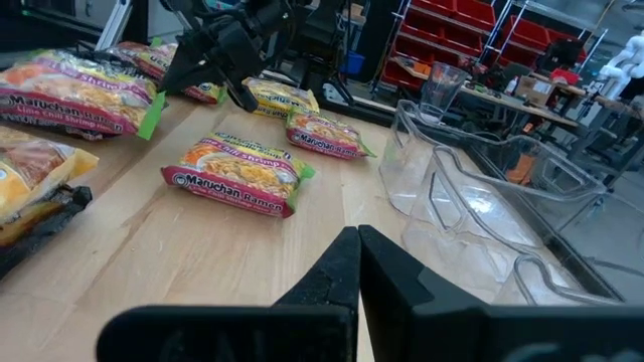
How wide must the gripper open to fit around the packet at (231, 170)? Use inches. 4.6 inches
